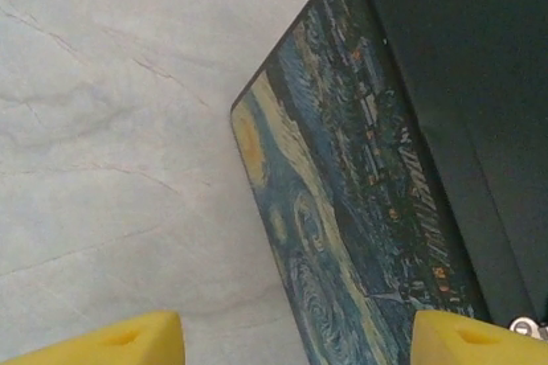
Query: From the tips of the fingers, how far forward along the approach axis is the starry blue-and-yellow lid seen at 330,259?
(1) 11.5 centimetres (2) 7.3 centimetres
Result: 1
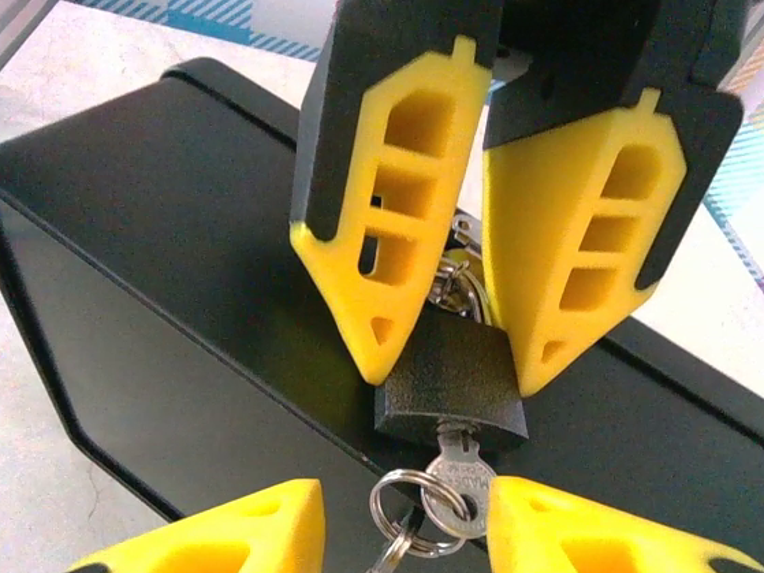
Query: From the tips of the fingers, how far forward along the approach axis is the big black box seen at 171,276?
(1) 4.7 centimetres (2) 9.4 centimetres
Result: 1
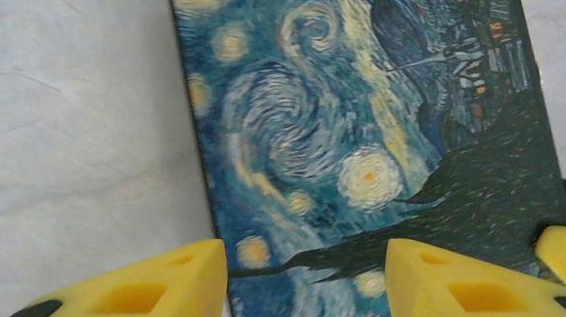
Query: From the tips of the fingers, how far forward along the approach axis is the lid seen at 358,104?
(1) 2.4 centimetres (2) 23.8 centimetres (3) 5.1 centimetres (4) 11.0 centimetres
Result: 4
